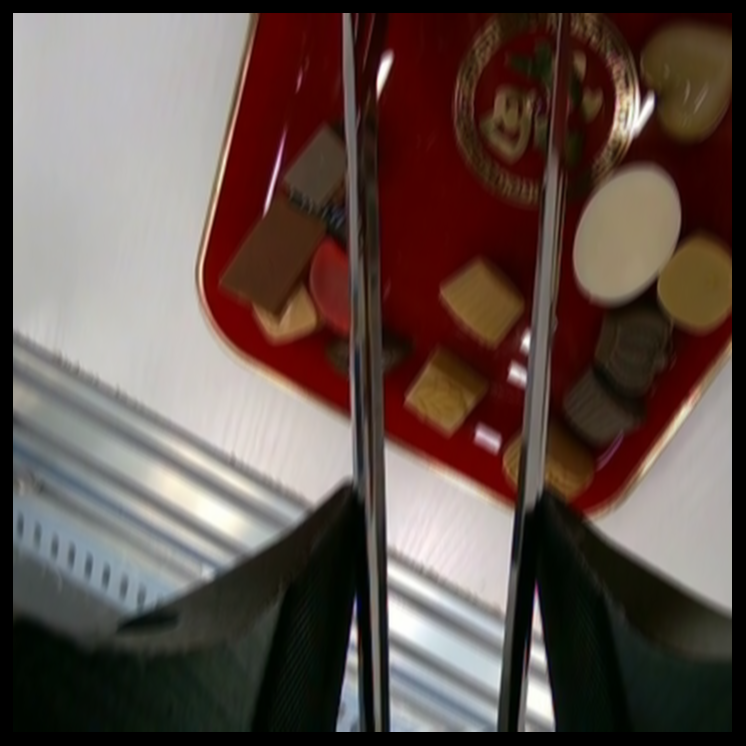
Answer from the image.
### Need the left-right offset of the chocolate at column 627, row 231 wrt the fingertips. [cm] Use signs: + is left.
-4.9

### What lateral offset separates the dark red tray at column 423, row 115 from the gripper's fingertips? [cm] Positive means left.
0.9

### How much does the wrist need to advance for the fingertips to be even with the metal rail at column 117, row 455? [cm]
10.5

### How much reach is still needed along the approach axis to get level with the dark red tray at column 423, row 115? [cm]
12.0

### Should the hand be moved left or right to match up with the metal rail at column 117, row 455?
left

